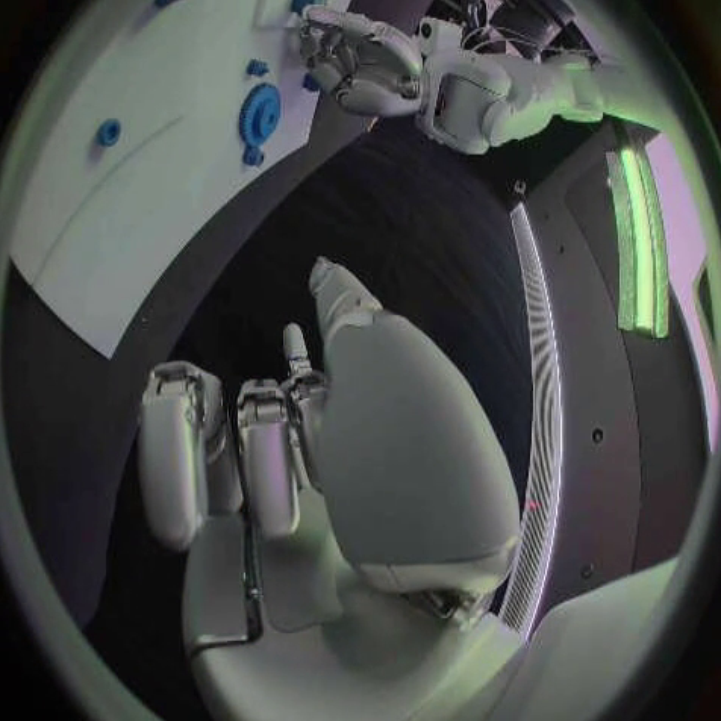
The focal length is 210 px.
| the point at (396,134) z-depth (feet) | 4.4 |
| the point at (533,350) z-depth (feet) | 3.8 |
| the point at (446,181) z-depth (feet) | 4.5 |
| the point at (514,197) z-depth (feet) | 6.1 |
